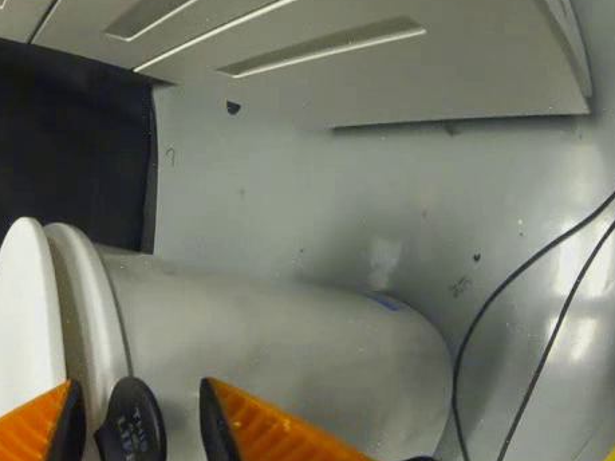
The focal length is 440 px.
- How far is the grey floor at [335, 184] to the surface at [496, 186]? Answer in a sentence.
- Taking depth into account, the grey floor at [335, 184] and the surface at [496, 186] are 0.249 m apart.
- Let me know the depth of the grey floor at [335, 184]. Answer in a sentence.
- The camera is separated from the grey floor at [335, 184] by 0.633 m.
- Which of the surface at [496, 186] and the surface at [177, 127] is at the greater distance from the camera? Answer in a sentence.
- Of the surface at [496, 186] and the surface at [177, 127], the more distant from the viewpoint is the surface at [177, 127].
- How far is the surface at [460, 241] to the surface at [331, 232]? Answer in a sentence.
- The surface at [460, 241] and the surface at [331, 232] are 0.205 m apart.
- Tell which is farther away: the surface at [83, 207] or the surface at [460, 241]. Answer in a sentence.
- When the surface at [83, 207] and the surface at [460, 241] are compared by camera distance, the farther is the surface at [83, 207].
